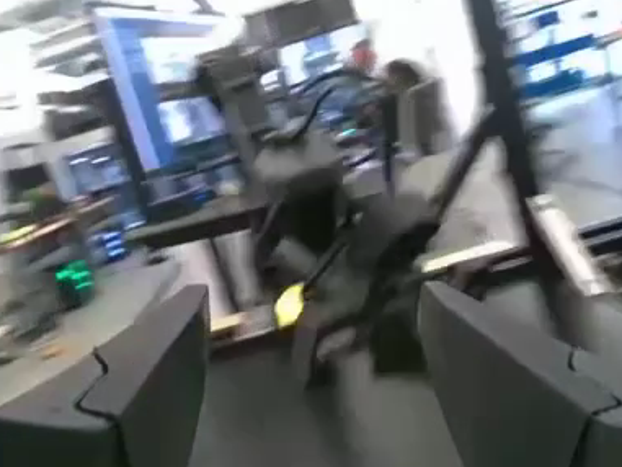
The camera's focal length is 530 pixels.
How far off is the spot at pixel column 10, row 240 from whoever took this picture?
1) 11.44 m
2) 4.90 m
3) 7.49 m
-> 2) 4.90 m
How far off is the spot at pixel column 601, row 307 from whoever took this picture?
1) 0.15 m
2) 0.08 m
3) 0.63 m
4) 0.31 m
-> 3) 0.63 m
How far off is the spot at pixel column 13, row 240 from whoever took this picture?
1) 2.67 m
2) 4.92 m
3) 1.45 m
-> 2) 4.92 m
How far off is the spot at pixel column 71, row 203 from whoever took this picture?
1) 8.06 m
2) 5.37 m
-> 2) 5.37 m
How far off is the spot at pixel column 537, row 431 from whoever took this picture?
1) 0.13 m
2) 0.07 m
3) 0.04 m
-> 2) 0.07 m
How far off is the spot at pixel column 606, row 54 from whoever took this picture?
1) 2.29 m
2) 3.33 m
3) 4.83 m
4) 1.58 m
-> 3) 4.83 m
Find the distance between the spot at pixel column 84, row 273 and the camera.
1) 5.19 m
2) 3.07 m
-> 1) 5.19 m
Measure the spot at pixel column 13, row 240 to the spot at pixel column 10, row 240, straight line.
-> 0.03 m.
